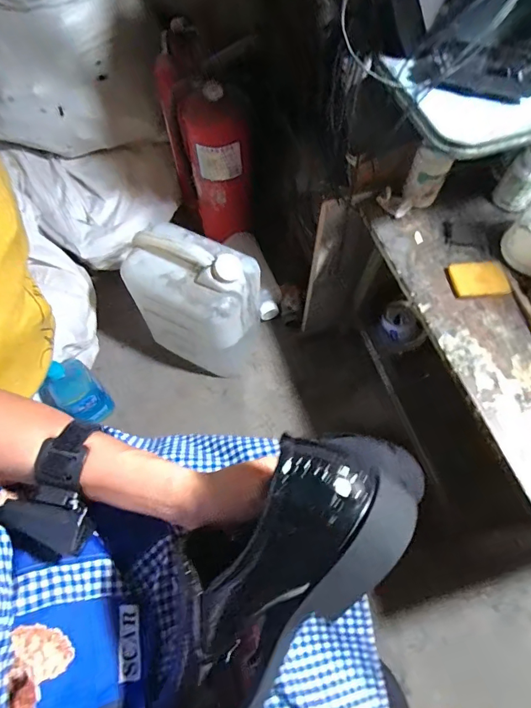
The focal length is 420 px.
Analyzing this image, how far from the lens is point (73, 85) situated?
2.754ft

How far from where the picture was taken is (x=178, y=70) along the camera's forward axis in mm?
860

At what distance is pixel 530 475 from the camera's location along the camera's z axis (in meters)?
0.483

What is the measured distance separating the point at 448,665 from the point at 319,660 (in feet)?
1.478

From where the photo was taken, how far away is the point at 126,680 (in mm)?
343

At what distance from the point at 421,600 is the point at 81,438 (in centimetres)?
71.8

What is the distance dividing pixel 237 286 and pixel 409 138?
321mm

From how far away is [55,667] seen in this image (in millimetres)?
304

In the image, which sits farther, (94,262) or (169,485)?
(94,262)

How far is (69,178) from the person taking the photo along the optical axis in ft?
3.138

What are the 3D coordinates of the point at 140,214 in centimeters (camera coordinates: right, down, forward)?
(-30.2, -33.4, 97.1)

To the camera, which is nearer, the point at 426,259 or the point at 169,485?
the point at 169,485

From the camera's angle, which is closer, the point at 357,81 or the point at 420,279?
the point at 357,81

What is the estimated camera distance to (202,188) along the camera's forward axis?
0.887 meters

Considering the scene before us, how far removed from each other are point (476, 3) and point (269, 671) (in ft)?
1.936

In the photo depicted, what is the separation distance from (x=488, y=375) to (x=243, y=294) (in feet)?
1.245

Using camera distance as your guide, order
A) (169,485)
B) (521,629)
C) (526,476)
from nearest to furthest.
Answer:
(169,485), (526,476), (521,629)

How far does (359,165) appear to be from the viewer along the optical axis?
1.977ft

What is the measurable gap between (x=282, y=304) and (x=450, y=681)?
75.4 centimetres

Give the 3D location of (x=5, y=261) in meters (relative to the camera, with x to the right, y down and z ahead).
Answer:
(-0.363, -0.130, 0.554)

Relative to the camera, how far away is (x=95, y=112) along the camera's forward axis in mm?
885

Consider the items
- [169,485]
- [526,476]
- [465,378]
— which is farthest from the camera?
[465,378]

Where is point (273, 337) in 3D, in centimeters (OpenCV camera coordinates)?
(1.5, -4.1, 99.3)
